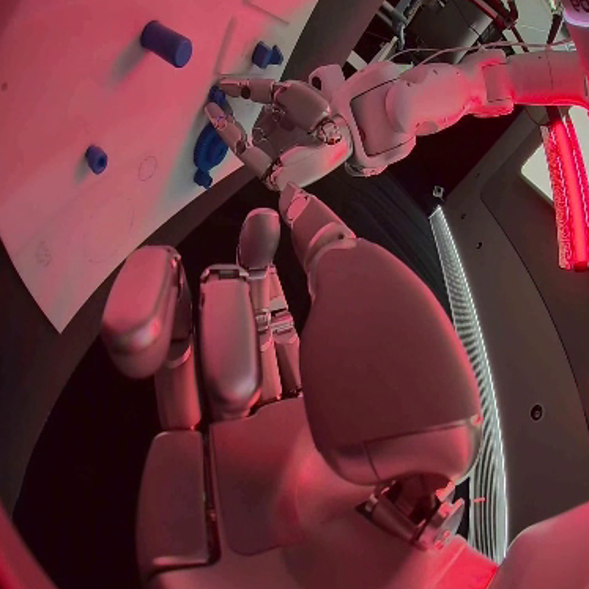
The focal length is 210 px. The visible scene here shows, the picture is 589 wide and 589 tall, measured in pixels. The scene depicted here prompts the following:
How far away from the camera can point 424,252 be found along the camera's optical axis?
189.1 cm

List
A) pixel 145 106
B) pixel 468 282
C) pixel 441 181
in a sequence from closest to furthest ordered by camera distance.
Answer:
1. pixel 145 106
2. pixel 468 282
3. pixel 441 181

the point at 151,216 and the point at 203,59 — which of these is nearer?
the point at 203,59

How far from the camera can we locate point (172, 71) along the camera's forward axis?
0.124m

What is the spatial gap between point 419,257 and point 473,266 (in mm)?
633

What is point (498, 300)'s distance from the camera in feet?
4.147

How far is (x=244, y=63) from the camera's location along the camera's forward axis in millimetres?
186

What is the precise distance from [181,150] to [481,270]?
233.9 cm

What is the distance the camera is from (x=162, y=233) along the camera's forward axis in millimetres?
278

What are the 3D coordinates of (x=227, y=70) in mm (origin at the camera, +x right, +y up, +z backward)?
(-79, 192, -172)

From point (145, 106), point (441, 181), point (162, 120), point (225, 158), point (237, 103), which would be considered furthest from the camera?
point (441, 181)

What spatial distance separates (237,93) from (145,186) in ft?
0.422

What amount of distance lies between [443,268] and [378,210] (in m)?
1.141

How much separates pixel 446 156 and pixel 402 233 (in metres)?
1.562

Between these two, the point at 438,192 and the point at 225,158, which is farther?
the point at 438,192

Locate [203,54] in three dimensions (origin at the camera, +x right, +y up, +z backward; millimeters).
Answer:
(-92, 177, -138)

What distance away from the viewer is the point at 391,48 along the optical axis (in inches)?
37.94

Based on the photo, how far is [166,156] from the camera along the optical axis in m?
0.190

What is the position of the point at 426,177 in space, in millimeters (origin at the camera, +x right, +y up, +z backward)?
(1827, 1301, -2394)

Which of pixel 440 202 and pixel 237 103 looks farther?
pixel 440 202

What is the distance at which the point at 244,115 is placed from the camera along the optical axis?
273mm

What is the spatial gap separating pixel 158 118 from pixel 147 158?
0.035m

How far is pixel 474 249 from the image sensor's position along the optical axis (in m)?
1.677
